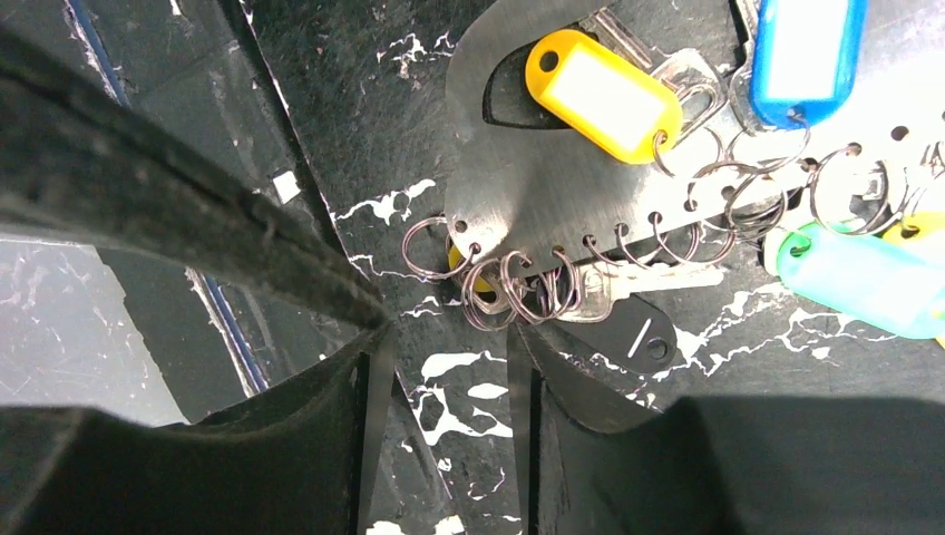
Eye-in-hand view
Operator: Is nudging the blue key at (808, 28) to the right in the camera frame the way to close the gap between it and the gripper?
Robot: no
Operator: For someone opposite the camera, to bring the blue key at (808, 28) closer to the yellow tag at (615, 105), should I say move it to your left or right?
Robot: right
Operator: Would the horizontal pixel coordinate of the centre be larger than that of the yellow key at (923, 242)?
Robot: no
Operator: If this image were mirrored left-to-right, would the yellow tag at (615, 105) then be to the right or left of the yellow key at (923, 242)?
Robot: right
